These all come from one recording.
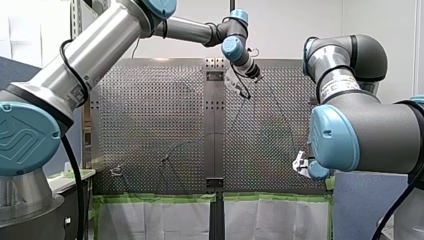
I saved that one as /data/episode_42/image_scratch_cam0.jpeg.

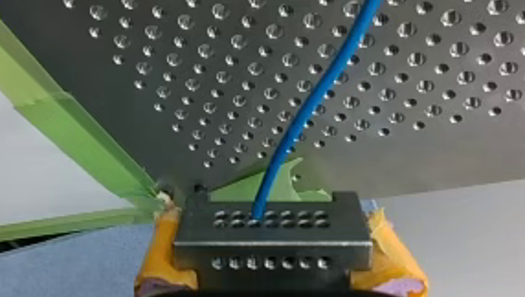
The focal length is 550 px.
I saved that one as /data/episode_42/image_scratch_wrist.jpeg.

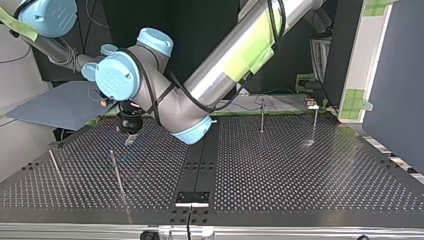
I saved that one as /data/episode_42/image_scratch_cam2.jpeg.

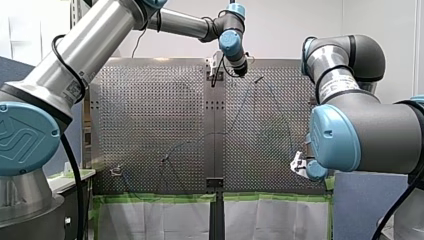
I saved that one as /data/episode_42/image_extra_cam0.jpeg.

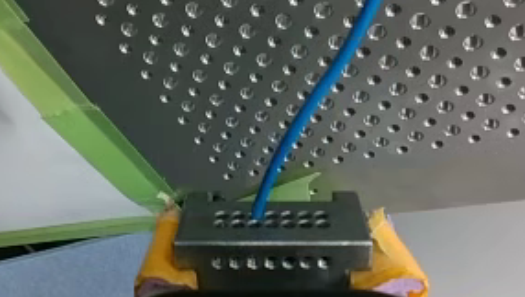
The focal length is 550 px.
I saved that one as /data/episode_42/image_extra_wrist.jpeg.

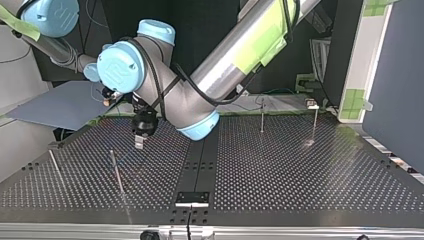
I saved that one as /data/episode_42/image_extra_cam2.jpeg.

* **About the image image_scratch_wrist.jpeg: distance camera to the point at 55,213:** 18.6 inches.
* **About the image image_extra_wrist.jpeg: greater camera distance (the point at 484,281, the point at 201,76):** The point at 484,281.
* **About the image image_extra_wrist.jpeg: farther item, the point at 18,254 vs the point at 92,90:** The point at 18,254.
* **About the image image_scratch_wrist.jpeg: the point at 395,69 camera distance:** 11.3 inches.
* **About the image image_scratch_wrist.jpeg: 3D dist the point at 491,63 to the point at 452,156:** 3.1 inches.
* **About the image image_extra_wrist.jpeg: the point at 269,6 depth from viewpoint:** 10.5 inches.
